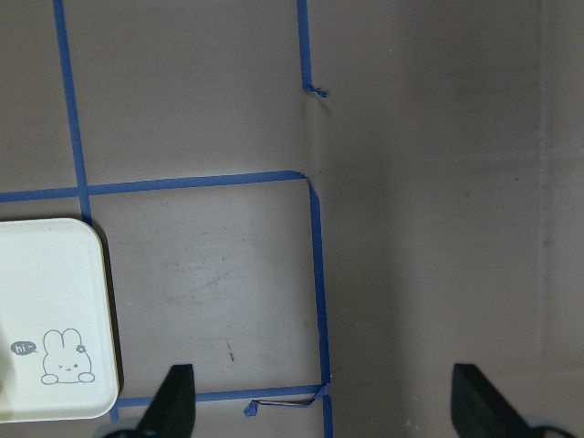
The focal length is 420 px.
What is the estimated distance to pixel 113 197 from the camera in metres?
0.441

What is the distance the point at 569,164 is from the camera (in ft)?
1.443

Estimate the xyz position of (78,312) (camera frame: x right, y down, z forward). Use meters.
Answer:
(-0.233, 0.099, 0.457)

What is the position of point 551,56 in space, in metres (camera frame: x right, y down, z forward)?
(0.259, -0.166, 0.425)

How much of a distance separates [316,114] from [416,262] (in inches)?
7.42

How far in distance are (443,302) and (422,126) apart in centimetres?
19.0

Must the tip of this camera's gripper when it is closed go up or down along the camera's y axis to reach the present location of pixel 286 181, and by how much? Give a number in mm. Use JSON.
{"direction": "up", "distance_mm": 99}

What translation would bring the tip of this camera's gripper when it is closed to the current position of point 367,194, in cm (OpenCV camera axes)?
(6.4, -8.5, 28.2)

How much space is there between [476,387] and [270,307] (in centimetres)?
34.4

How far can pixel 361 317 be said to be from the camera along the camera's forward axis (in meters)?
0.461

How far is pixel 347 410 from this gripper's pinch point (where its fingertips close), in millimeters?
355

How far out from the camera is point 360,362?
468mm

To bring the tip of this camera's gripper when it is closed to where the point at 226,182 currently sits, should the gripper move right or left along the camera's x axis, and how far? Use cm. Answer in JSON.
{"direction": "left", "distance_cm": 8.3}

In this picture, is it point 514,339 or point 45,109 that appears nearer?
point 45,109

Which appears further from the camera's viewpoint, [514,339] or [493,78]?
[514,339]

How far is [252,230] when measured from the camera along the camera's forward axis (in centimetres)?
44.7

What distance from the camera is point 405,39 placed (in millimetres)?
421

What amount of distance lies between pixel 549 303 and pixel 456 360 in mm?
118

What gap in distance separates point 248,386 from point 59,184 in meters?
0.296

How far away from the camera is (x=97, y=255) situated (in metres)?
0.445

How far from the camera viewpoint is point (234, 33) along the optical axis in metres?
0.419

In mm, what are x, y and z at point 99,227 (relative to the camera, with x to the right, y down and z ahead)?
(-205, 7, 446)

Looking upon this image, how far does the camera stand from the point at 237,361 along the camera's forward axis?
1.533ft

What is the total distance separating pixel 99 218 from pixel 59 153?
7.7 cm

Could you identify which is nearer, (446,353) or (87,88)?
(87,88)
